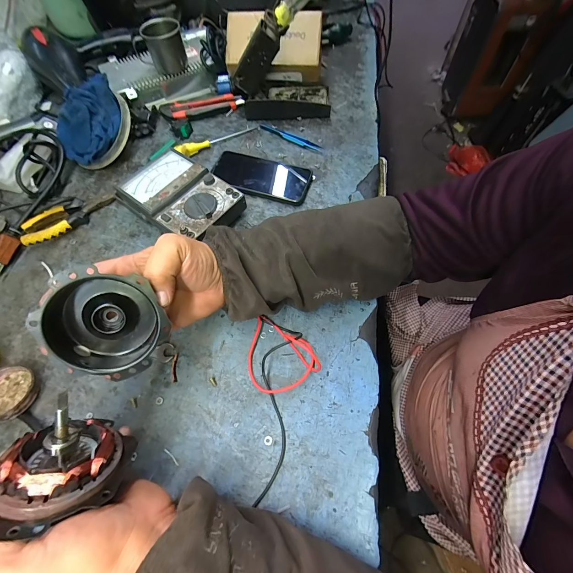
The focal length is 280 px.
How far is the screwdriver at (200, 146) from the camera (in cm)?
51.8
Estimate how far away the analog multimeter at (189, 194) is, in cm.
43.0
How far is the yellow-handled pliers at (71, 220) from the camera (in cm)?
44.4
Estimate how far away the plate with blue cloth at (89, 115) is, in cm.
48.4
